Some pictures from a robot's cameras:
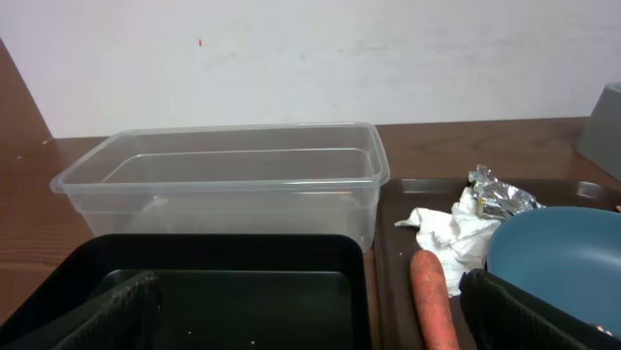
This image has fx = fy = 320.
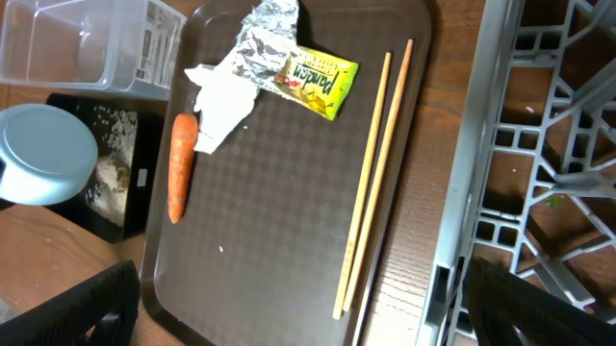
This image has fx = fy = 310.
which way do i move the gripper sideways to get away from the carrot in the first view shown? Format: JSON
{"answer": "left"}
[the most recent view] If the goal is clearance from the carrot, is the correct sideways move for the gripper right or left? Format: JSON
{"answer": "right"}
